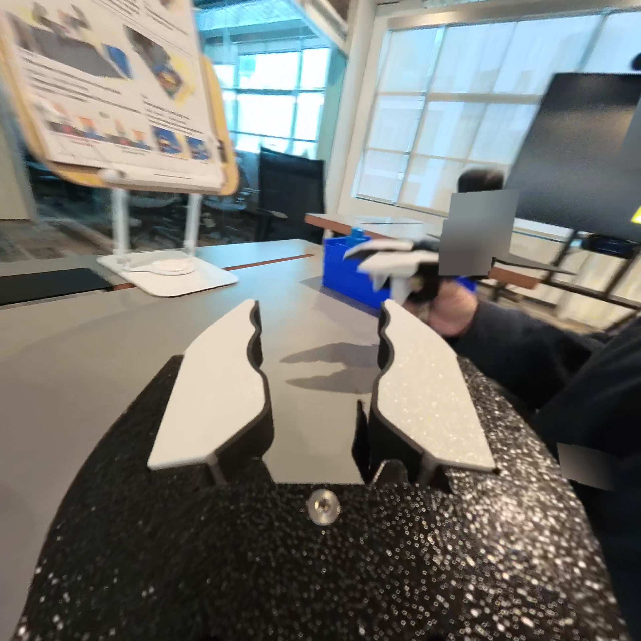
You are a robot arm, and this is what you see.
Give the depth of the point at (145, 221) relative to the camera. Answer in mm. 2797 mm.
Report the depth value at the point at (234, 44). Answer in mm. 4408 mm.
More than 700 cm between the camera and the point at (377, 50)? No.
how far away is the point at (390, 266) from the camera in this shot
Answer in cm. 26.1 cm.
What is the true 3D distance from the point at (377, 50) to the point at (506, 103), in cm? 183.0 cm.
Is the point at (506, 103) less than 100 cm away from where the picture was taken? No.
